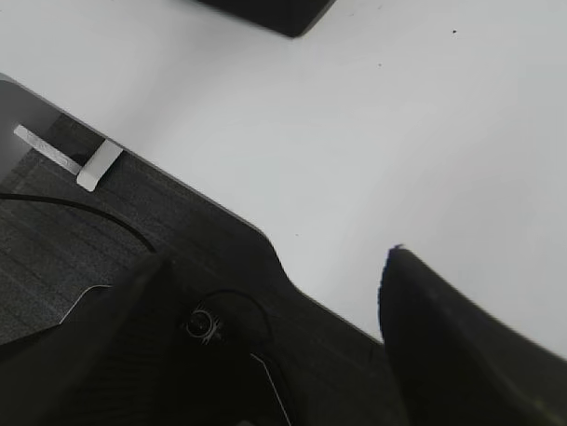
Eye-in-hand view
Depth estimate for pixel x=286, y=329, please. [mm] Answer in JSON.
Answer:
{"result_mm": 1113}
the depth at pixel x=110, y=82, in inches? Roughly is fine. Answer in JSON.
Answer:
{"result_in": 17}
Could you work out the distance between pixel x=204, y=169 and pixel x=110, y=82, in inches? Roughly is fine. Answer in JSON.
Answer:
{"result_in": 5}
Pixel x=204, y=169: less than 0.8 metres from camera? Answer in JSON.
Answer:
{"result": true}
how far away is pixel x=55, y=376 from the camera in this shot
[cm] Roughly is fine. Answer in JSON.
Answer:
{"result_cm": 7}
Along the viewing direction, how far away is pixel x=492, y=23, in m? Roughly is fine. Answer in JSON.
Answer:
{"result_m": 0.39}
